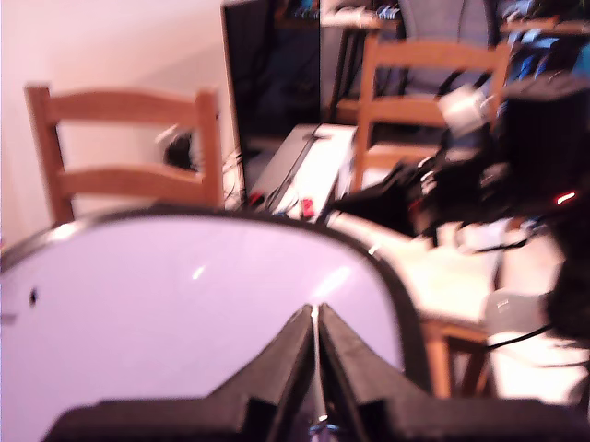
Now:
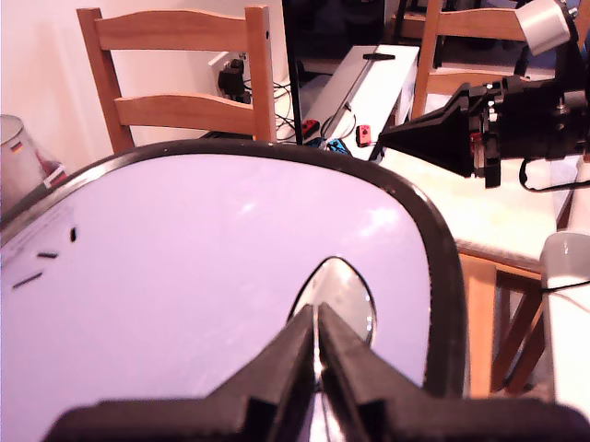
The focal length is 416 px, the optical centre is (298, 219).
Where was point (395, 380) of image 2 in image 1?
on the gripper
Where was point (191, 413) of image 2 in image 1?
on the gripper
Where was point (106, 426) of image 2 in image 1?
on the gripper
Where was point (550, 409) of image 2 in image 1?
on the gripper
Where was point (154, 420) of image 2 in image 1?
on the gripper
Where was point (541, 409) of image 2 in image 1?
on the gripper
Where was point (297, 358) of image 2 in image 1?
on the gripper
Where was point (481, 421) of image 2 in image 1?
on the gripper
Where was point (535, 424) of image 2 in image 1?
on the gripper
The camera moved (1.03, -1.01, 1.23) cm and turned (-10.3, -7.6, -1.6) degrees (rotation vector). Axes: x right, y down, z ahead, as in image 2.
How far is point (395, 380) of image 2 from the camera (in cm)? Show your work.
Same point in image 1: it moves with the camera, so can't triangulate
Estimated depth ~ 8.4 cm
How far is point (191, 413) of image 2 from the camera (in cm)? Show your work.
Same point in image 1: it moves with the camera, so can't triangulate
Estimated depth ~ 5.6 cm
